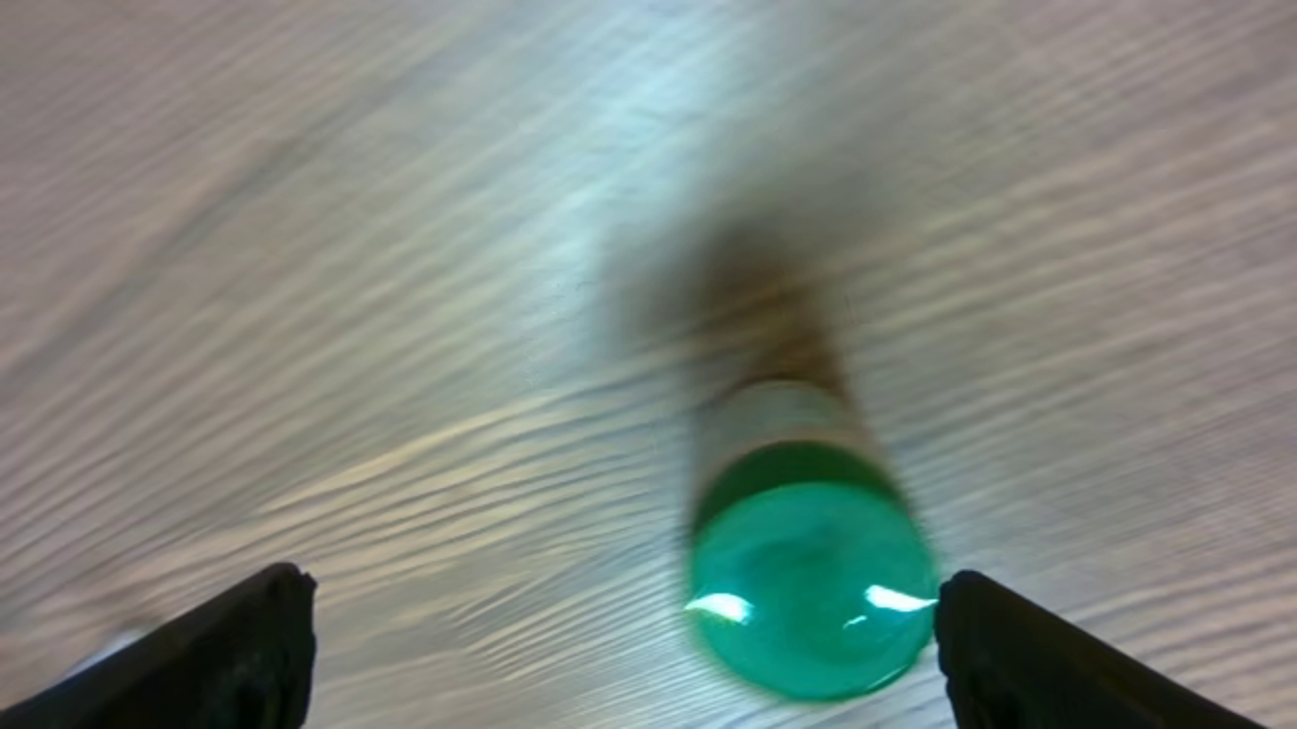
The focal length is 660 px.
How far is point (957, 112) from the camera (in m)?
0.206
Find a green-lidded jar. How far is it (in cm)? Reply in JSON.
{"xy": [813, 570], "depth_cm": 15.2}
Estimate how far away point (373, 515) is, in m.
0.267
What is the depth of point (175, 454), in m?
0.268
